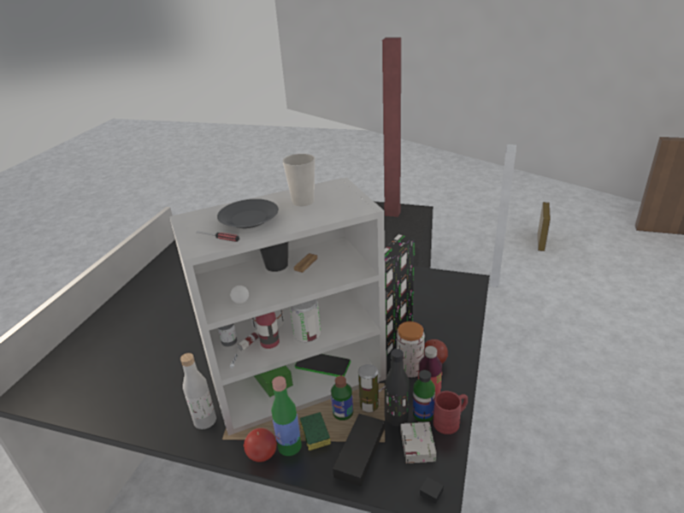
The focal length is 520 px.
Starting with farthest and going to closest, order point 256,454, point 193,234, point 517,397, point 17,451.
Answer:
point 517,397 > point 17,451 > point 256,454 > point 193,234

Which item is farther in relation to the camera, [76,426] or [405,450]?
[76,426]

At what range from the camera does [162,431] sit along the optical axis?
54.75 inches

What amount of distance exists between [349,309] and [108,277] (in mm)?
987

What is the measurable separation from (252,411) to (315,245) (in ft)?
1.585

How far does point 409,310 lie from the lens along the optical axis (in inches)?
65.61

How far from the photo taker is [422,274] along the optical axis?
6.376 ft

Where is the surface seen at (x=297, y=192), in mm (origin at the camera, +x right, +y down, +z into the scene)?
(-105, -152, 1233)

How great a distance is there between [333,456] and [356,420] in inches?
4.17

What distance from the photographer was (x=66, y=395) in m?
1.522

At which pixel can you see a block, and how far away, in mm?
(305, 262), 1343 mm

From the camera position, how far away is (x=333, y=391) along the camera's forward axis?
1.353m

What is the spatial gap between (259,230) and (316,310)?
28.8cm

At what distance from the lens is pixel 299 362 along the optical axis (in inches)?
60.97

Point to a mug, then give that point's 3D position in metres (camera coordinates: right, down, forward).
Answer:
(448,418), at (0.267, 0.407, 1.301)

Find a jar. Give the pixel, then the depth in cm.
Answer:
(410,346), 143.6 cm

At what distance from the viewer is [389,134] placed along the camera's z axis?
9.163 feet

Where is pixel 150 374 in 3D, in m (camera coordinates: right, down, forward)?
(-0.585, 0.358, 1.578)

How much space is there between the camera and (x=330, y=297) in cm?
152.8

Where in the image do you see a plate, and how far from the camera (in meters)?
(247, 213), 1.232 meters

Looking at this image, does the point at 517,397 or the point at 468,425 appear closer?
the point at 468,425
